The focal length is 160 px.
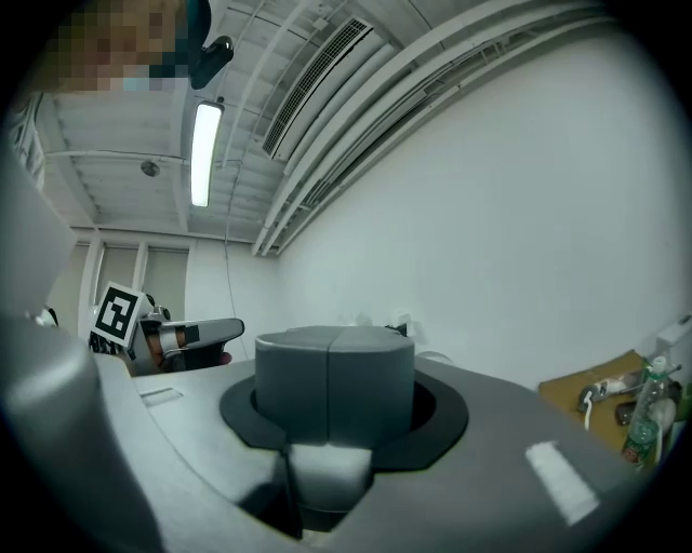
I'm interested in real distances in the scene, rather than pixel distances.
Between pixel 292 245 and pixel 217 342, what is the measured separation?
8.200ft

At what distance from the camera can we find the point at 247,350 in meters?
2.125

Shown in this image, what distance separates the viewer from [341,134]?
109.5cm

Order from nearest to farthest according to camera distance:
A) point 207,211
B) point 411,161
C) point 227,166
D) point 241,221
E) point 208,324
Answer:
point 208,324, point 411,161, point 227,166, point 207,211, point 241,221

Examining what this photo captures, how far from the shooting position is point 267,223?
1.948 meters

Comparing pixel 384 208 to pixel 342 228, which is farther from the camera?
pixel 342 228

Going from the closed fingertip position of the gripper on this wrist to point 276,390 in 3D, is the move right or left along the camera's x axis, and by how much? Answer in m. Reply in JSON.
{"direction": "left", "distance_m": 0.020}

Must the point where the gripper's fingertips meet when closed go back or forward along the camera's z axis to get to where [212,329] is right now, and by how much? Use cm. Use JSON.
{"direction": "forward", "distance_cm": 5.1}

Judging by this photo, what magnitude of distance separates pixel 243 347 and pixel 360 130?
3.017 meters

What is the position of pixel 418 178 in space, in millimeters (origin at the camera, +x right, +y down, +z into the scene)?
(500, -651, 999)

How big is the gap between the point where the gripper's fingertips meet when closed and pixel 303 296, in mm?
2140

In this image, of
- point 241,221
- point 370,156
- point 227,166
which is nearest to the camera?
point 370,156

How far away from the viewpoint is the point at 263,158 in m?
1.420

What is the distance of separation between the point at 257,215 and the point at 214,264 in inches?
43.05

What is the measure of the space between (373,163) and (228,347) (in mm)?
2997

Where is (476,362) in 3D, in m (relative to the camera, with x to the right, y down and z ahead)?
(0.705, 0.498, 0.688)

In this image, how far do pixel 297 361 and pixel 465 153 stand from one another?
4.203 feet

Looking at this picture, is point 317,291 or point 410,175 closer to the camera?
point 410,175

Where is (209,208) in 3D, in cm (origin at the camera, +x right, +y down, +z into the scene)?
(-197.7, -89.9, 183.8)

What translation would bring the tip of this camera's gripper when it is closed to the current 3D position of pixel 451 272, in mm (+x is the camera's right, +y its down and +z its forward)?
(603, -47, 738)

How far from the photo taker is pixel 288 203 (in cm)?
176.7

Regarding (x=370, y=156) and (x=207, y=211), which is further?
(x=207, y=211)

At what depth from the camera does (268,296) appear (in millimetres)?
2630

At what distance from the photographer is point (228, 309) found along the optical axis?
218.2 cm

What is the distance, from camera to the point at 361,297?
4.473 feet

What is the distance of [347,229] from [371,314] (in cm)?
81.4

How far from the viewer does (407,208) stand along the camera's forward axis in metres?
1.070
